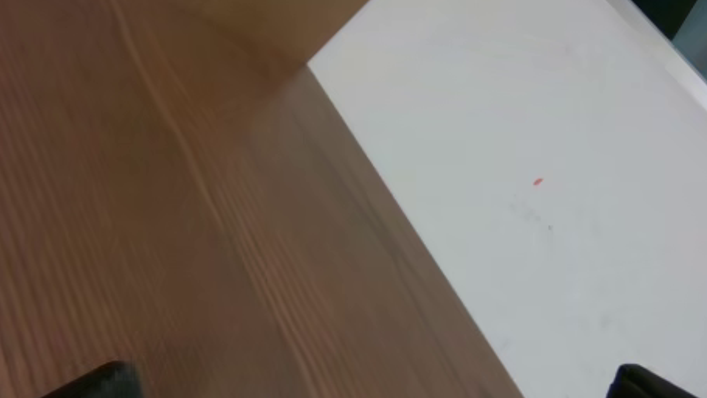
Taking depth into account, what's the distance between the spot at pixel (297,235) and the spot at pixel (226,314)? I need it in centimeters. The distance from the spot at pixel (297,235) to the spot at pixel (226,314) is 13.6 centimetres.
Need depth of the spot at pixel (297,235) from the camera. I need it in centimeters. The estimated depth of the spot at pixel (297,235) from the camera is 46.0 centimetres.
So how far away from us is the spot at pixel (226,314) in this picture? I need it in centimeters. The depth of the spot at pixel (226,314) is 33.5 centimetres.
dist the spot at pixel (89,261) to the spot at pixel (423,145)? I need it in centimeters. The actual distance between the spot at pixel (89,261) and the spot at pixel (423,145) is close to 48.5 centimetres.
How far away from the viewer does the spot at pixel (504,126) sit? I need it in centimeters. Measured from the camera, the spot at pixel (504,126) is 63.6 centimetres away.
